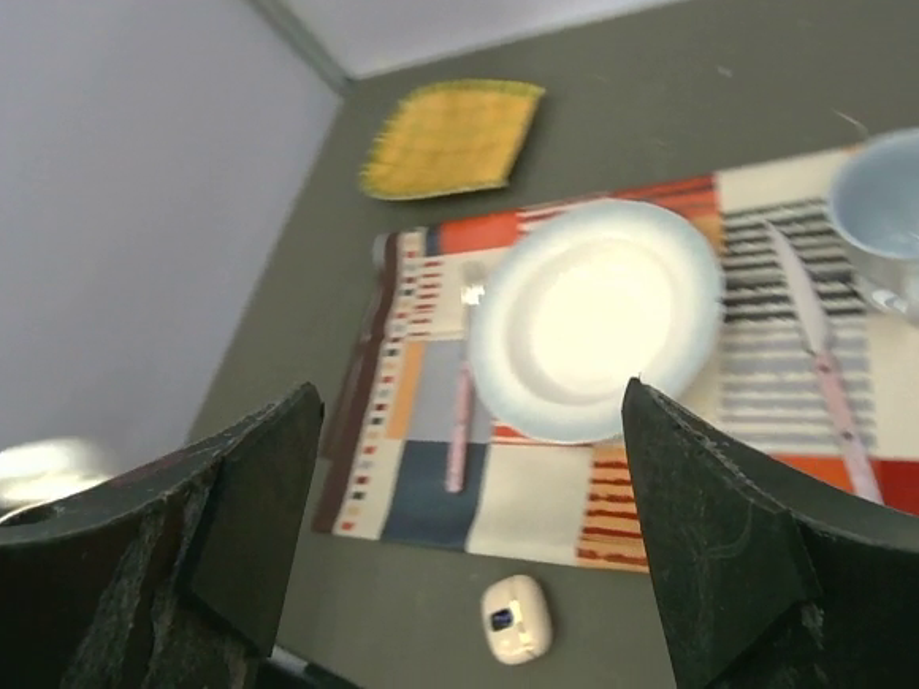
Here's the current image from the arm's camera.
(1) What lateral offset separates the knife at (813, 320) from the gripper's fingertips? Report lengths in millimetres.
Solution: right: 229
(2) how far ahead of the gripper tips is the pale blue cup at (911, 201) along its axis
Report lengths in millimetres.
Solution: 209
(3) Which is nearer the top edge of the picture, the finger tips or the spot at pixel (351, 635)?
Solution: The finger tips.
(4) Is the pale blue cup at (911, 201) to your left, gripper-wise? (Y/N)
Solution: N.
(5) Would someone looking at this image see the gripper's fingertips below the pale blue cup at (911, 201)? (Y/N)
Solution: Y.
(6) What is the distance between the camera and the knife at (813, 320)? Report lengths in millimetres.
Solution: 425
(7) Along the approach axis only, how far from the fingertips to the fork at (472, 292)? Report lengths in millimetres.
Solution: 318
